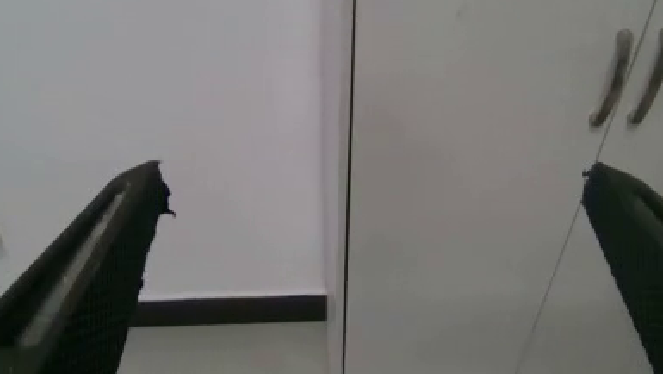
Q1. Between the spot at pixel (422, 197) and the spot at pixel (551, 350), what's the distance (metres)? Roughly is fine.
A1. 0.33 m

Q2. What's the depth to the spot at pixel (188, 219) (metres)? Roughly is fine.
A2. 0.79 m

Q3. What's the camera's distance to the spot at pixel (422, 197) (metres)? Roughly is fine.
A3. 0.49 m

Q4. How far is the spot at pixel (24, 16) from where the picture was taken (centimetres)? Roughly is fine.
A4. 61 cm

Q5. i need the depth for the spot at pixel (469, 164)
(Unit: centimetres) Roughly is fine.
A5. 47 cm

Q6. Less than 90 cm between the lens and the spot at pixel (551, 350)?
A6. Yep

